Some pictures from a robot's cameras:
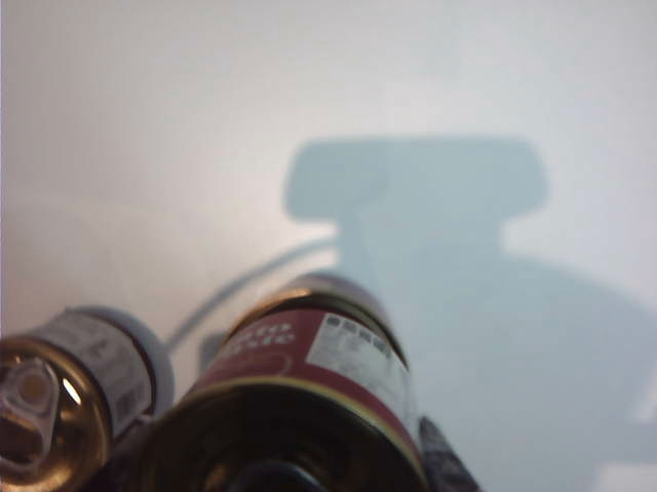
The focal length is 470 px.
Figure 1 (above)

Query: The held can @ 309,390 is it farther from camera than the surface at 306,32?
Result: nope
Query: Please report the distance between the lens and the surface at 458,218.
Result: 6.1in
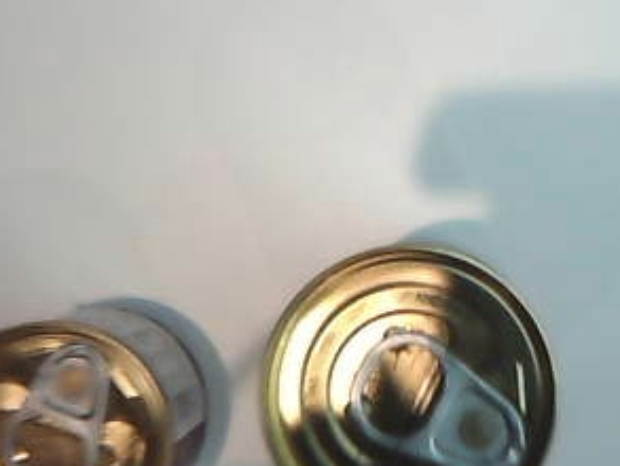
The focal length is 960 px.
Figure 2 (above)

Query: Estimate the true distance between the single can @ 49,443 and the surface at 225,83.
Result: 3.6in
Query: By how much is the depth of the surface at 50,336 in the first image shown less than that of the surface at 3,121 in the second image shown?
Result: 4.6in
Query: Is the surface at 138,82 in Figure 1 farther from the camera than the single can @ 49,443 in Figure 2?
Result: nope
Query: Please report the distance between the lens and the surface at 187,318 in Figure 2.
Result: 9.9in
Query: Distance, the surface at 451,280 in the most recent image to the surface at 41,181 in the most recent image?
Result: 5.0in
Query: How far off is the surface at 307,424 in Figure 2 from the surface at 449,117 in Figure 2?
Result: 3.7in
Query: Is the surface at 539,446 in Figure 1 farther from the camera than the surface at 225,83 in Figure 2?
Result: nope
